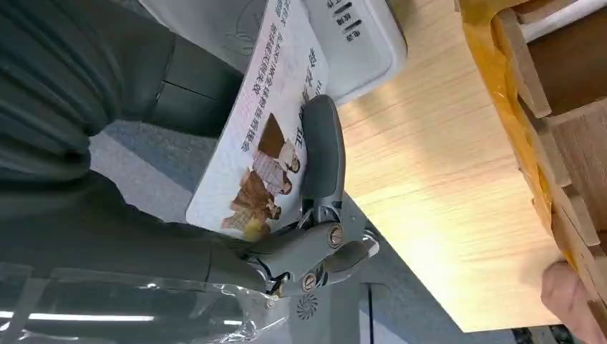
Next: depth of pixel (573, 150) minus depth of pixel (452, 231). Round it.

roughly -14 cm

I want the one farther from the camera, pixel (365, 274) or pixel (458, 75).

pixel (365, 274)

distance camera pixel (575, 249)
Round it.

roughly 13 cm

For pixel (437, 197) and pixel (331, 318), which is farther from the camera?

pixel (331, 318)

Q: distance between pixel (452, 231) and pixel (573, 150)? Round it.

roughly 16 cm

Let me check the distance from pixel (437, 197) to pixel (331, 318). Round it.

roughly 87 cm

